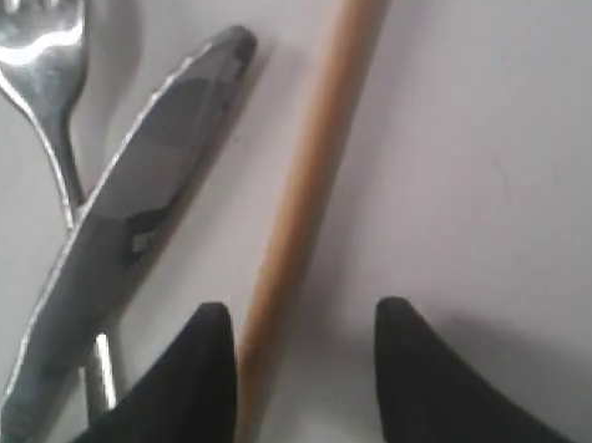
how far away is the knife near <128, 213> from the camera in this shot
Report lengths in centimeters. 13.6 cm
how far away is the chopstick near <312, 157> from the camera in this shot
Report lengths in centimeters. 13.2 cm
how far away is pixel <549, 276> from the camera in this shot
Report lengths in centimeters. 12.7 cm
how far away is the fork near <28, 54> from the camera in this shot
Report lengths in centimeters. 13.7 cm
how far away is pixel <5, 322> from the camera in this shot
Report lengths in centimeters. 15.0 cm
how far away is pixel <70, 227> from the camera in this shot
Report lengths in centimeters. 13.9 cm
